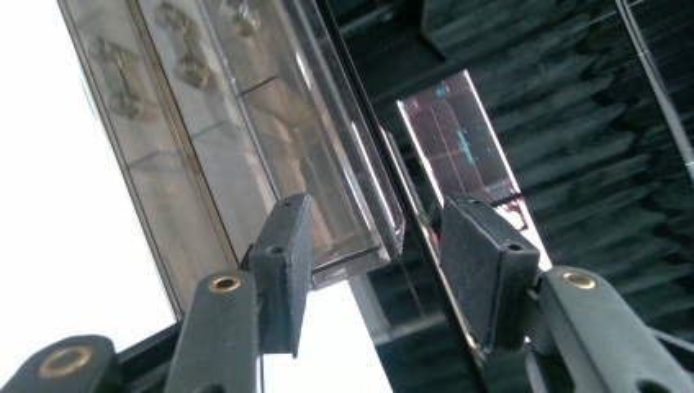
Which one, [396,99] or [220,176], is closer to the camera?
[220,176]

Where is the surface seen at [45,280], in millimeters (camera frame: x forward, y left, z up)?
(116, 99, -28)

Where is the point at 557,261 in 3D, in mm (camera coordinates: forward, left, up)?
(1745, -1041, -320)

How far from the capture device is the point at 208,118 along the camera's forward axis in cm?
15.5

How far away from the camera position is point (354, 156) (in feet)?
0.447

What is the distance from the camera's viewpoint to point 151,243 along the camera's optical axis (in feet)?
0.523

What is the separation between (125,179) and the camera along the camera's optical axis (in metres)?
0.161

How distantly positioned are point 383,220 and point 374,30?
1.868 metres

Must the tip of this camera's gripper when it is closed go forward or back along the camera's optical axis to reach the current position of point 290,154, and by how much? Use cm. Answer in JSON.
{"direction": "forward", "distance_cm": 3.7}

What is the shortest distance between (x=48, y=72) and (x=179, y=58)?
0.052 m

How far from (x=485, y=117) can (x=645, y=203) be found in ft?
3.039

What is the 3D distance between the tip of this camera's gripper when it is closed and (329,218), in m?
0.035

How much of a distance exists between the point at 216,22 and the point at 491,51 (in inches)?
75.49

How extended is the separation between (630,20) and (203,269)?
7.290 ft

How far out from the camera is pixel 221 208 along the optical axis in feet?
0.506

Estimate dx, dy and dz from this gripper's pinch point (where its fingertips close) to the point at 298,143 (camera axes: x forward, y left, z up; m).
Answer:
(0.036, 0.029, 0.029)

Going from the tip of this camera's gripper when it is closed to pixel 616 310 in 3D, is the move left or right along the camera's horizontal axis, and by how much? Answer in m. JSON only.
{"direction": "right", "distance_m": 0.035}

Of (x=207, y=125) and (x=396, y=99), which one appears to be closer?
(x=207, y=125)

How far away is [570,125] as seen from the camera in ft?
5.646

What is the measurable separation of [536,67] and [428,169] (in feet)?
2.638

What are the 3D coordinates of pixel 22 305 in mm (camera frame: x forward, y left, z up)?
(107, 98, -33)

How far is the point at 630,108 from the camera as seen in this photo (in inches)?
65.84

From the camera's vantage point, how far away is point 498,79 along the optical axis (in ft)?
5.824

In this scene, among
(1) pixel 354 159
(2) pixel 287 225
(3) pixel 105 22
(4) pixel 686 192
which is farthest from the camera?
(4) pixel 686 192

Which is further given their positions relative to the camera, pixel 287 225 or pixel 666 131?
pixel 666 131

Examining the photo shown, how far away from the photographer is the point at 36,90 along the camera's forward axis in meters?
0.140

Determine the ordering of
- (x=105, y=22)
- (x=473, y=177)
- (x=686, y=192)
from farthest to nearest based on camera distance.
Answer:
1. (x=686, y=192)
2. (x=473, y=177)
3. (x=105, y=22)
